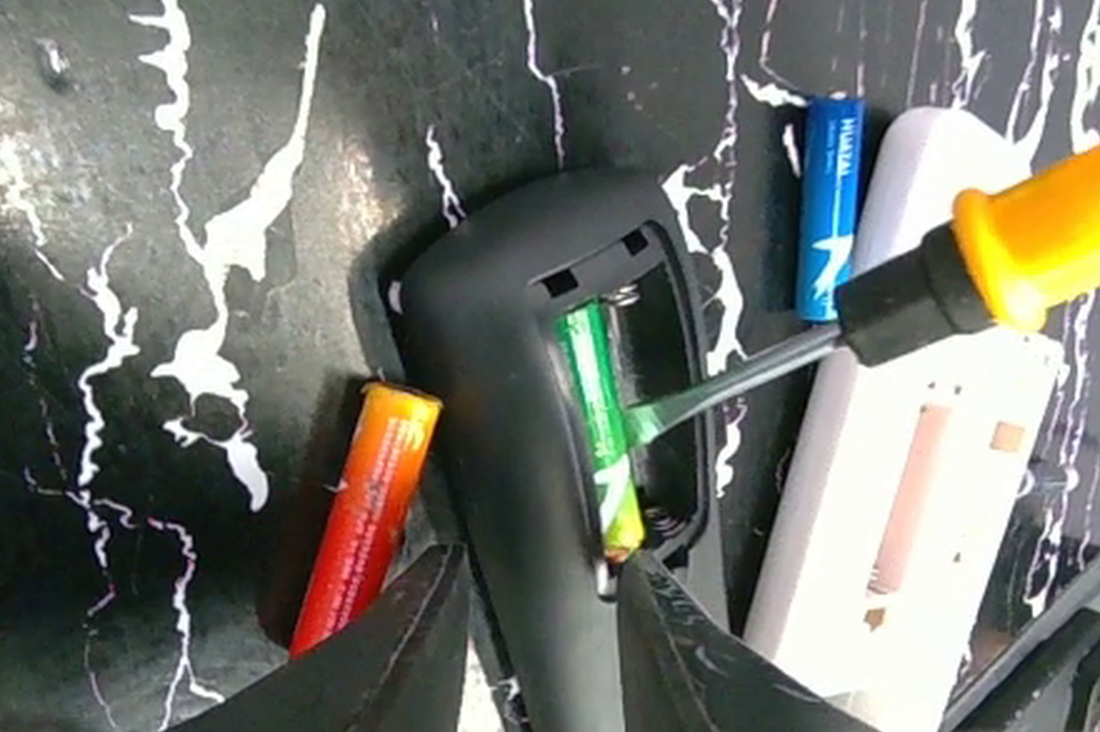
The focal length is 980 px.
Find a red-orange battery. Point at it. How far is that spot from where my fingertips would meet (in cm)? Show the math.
Where the fingertips would meet: at (538, 570), depth ≈ 14.9 cm
Red-orange battery: at (388, 448), depth ≈ 13.5 cm
Forward = object depth - fingertip depth = 13.5 - 14.9 = -1.4 cm
Right of the fingertips ≈ -2.1 cm
Down from the fingertips ≈ -1.9 cm
Distance = sqrt(forward^2 + right^2 + down^2) = sqrt((-1.4)^2 + (-2.1)^2 + (-1.9)^2) = 3.2 cm
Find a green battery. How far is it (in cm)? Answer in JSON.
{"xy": [583, 328], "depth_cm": 13.7}
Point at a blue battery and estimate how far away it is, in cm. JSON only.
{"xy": [833, 133], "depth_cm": 18.4}
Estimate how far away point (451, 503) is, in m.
0.153
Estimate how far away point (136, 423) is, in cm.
11.8
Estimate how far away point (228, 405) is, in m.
0.126
